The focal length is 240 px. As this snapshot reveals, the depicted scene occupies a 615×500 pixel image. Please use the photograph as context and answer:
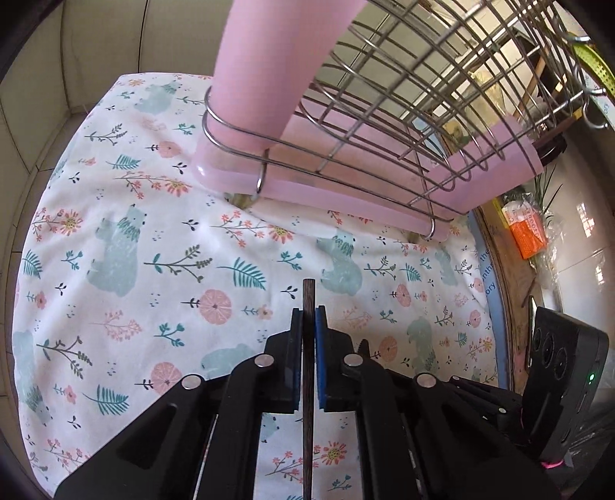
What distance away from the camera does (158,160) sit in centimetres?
14.7

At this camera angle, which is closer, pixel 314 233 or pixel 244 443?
pixel 244 443

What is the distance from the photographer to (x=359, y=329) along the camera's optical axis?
17.3 cm

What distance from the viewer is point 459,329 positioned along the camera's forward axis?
0.23m

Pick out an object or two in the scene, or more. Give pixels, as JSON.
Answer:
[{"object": "wire rack", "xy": [404, 115]}, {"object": "dark chopstick", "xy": [308, 346]}]

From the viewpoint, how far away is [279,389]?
0.229 feet

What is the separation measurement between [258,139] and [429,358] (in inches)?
9.30

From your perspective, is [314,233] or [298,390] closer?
[298,390]

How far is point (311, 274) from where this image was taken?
173mm

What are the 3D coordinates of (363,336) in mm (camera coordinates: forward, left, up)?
(173, -44, -64)

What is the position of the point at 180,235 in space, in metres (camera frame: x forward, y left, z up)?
(0.142, 0.085, 0.012)

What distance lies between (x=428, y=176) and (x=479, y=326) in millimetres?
201

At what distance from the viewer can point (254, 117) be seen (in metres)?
0.12

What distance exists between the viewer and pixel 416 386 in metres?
0.06

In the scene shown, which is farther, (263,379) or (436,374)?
(436,374)

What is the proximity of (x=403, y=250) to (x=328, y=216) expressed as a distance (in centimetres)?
8.7

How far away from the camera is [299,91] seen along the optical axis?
107 millimetres

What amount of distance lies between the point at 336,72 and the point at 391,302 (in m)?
0.91
